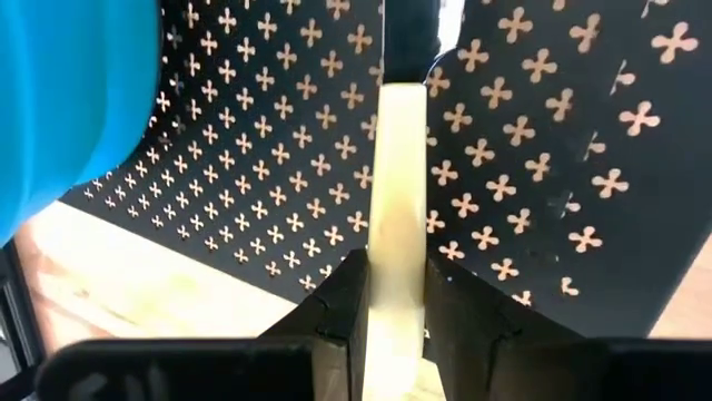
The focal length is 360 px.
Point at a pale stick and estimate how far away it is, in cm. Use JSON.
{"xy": [396, 223], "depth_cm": 9.9}
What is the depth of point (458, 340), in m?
0.073
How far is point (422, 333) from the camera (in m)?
0.105
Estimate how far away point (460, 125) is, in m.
0.098
